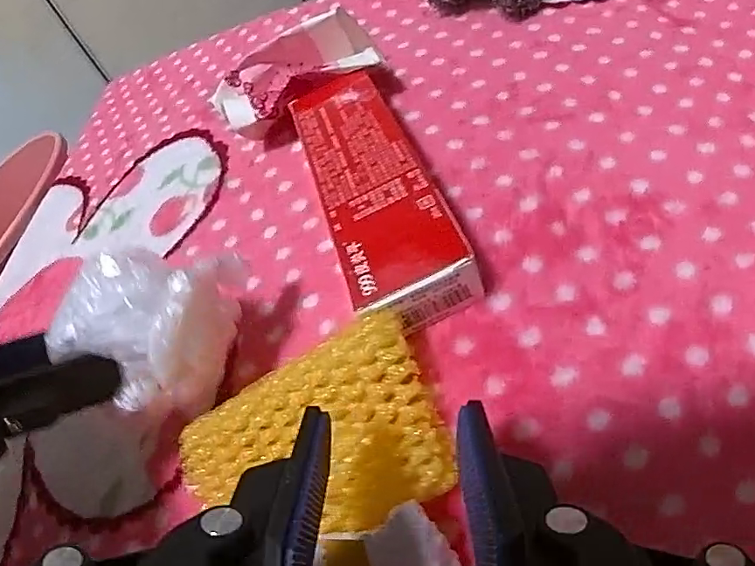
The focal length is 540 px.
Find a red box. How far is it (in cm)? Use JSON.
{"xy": [406, 255], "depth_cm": 16.9}
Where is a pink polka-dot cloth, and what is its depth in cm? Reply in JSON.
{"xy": [717, 326], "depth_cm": 14.0}
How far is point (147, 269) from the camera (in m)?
0.159
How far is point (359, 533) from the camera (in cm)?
12.2
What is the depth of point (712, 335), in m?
0.140
